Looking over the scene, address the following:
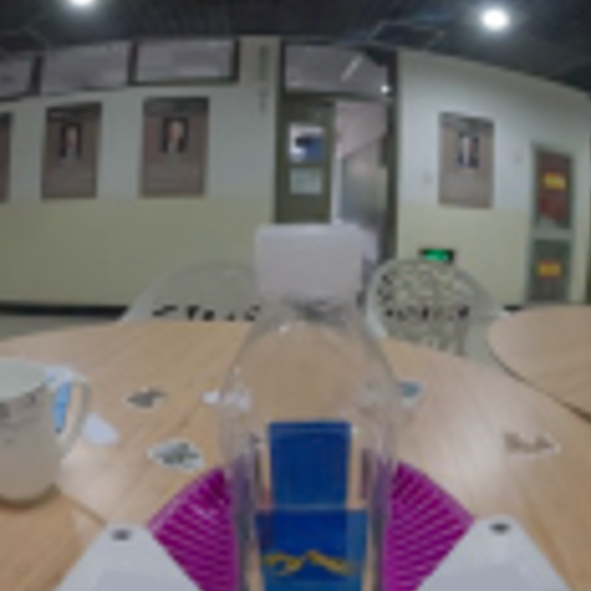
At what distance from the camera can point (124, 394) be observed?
50.1 cm

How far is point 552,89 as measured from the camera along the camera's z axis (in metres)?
3.855

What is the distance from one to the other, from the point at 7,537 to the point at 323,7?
11.462ft

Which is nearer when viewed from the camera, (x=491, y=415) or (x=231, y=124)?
(x=491, y=415)

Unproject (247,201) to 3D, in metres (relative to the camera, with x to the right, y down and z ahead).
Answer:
(-0.419, -0.808, 3.765)

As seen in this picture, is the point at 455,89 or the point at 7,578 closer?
the point at 7,578

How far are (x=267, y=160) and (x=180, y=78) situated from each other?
3.510 feet

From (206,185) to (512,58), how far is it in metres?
3.102

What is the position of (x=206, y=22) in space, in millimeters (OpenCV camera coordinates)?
(-735, -2179, 3048)

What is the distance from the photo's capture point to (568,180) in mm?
4111

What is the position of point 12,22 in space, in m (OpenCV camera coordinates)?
(-2.229, -2.095, 2.409)

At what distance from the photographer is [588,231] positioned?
4.280 meters

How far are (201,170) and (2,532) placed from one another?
3691 mm

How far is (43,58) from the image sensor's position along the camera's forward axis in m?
3.220

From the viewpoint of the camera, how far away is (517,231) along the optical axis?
416.0 cm

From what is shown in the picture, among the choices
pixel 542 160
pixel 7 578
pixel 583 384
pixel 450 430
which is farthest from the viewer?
pixel 542 160

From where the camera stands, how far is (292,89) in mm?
3656

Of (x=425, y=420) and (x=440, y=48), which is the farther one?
(x=440, y=48)

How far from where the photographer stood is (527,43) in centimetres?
299.3

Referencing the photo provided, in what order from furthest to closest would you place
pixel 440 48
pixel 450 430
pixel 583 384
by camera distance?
pixel 440 48 → pixel 583 384 → pixel 450 430

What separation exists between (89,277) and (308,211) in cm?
206.9

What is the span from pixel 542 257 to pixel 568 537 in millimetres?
4745

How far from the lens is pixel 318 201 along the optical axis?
153.51 inches
